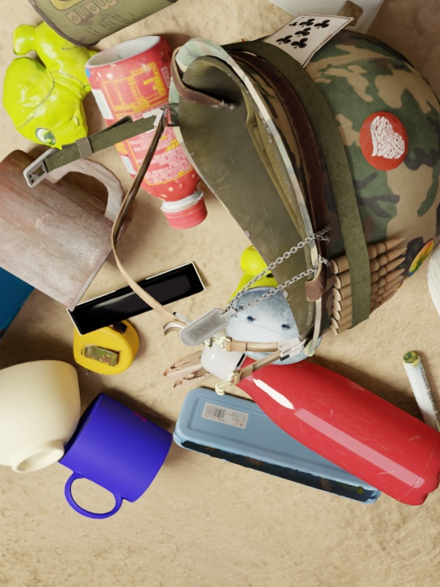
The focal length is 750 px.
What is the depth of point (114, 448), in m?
0.70
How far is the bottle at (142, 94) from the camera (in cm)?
54.9
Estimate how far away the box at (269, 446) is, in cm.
72.9
